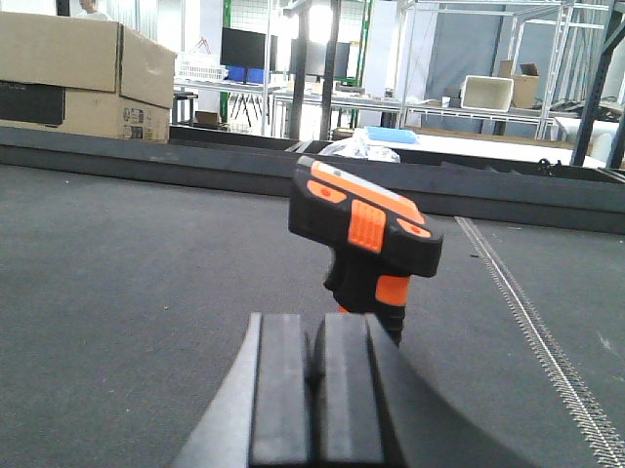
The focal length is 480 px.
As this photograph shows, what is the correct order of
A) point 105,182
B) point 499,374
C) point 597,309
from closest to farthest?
point 499,374, point 597,309, point 105,182

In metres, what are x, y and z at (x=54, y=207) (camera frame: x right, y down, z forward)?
(-0.401, -0.019, 0.767)

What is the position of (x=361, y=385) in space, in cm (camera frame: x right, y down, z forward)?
(0.9, 3.0, 8.7)

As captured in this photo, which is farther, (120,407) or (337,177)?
(120,407)

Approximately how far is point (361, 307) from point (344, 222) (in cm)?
6.6

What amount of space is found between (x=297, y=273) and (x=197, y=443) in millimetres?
520

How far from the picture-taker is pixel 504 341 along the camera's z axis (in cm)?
48.1

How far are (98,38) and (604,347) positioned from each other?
3.115ft

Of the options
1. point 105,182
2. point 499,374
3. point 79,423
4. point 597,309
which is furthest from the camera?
point 105,182

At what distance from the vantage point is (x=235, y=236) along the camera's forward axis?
2.316ft

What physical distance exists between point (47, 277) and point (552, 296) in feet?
1.93

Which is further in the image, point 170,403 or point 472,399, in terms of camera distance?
point 472,399

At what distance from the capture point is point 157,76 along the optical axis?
1.10 meters

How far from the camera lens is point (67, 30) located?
3.042 ft

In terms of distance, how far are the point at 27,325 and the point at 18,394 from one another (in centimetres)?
10.3

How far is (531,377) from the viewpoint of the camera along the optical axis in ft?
1.40

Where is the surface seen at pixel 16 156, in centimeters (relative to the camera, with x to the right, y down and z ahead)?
(-58.8, -12.7, 97.8)

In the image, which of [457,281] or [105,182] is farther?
[105,182]

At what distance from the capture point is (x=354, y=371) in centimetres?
9.1

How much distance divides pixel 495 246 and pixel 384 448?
0.73m

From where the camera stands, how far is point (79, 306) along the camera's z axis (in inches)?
18.96

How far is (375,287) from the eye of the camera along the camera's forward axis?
30.3 centimetres

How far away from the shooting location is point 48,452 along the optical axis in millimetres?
306
